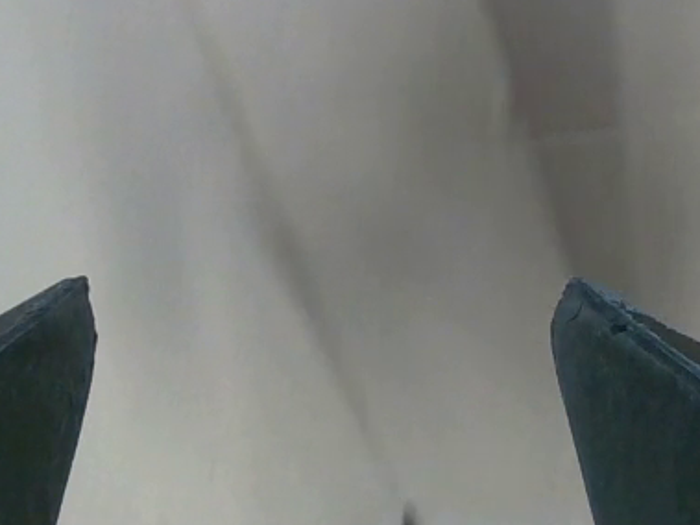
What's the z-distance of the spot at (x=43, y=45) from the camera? Its depth is about 265 millimeters.
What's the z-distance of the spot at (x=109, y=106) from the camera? Its depth is about 258 millimeters.
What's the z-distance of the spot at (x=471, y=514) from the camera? Its depth is about 223 millimeters.
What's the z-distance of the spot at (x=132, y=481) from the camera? Its depth is about 255 millimeters.
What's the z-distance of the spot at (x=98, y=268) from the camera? Its depth is about 259 millimeters.
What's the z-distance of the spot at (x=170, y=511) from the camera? Its depth is about 252 millimeters.
